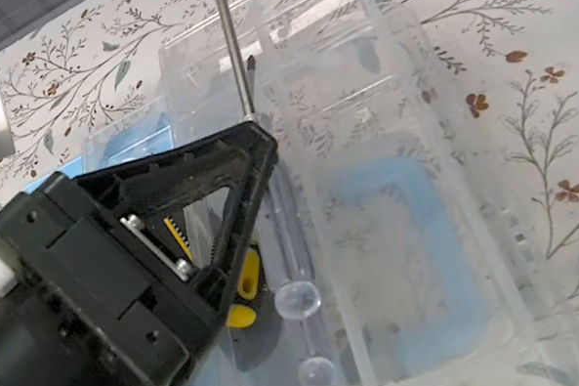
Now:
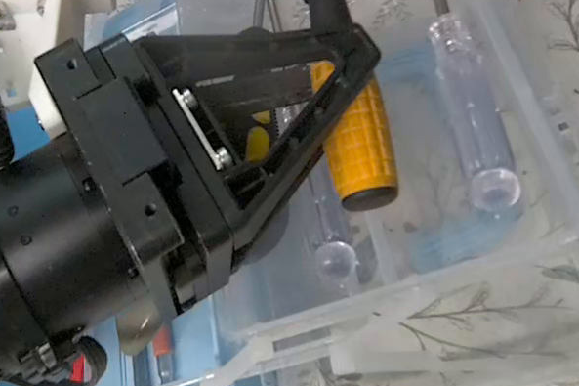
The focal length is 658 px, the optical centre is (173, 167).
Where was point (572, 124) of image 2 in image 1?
[529, 233]
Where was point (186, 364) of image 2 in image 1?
out of view
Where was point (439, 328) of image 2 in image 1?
out of view
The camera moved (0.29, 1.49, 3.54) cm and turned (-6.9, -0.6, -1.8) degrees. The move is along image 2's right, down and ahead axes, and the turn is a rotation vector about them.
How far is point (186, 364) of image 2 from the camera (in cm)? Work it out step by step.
In image 1: out of view, so can't triangulate
Estimated depth ≈ 38.4 cm
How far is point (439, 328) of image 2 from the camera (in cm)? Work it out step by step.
In image 1: out of view, so can't triangulate
Estimated depth ≈ 32.4 cm
